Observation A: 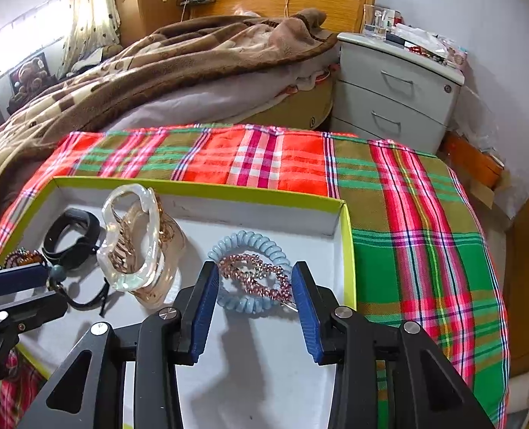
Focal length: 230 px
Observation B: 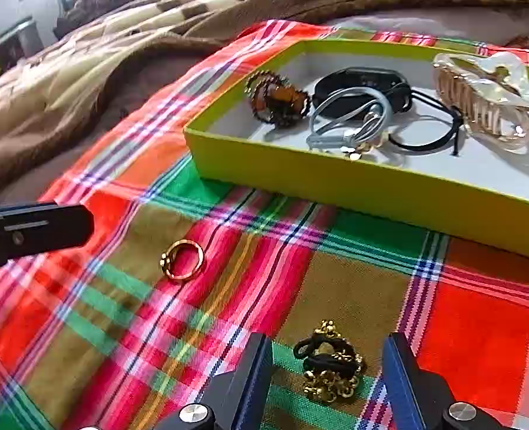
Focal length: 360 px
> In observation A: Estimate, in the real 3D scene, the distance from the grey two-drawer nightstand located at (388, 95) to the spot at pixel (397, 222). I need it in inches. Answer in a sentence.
The distance separating the grey two-drawer nightstand located at (388, 95) and the spot at pixel (397, 222) is roughly 23.6 inches.
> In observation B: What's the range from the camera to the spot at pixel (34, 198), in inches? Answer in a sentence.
The camera is separated from the spot at pixel (34, 198) by 16.1 inches.
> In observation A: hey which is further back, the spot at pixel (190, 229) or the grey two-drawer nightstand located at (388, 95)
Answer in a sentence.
Looking at the spot at pixel (190, 229) and the grey two-drawer nightstand located at (388, 95), the one further back is the grey two-drawer nightstand located at (388, 95).
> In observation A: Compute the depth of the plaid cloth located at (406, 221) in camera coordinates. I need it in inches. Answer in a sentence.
The camera is separated from the plaid cloth located at (406, 221) by 6.6 inches.
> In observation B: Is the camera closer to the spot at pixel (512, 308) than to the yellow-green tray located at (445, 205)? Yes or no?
Yes
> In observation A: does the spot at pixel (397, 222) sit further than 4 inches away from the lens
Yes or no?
Yes
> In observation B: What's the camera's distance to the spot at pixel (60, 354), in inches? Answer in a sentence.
Along the camera's viewing axis, the spot at pixel (60, 354) is 5.9 inches out.
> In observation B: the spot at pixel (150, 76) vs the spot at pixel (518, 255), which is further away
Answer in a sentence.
When the spot at pixel (150, 76) and the spot at pixel (518, 255) are compared by camera distance, the farther is the spot at pixel (150, 76).
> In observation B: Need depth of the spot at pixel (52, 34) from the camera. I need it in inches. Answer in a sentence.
The spot at pixel (52, 34) appears at a camera distance of 67.5 inches.
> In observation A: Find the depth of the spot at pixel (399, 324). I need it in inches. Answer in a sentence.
The depth at the spot at pixel (399, 324) is 4.6 inches.
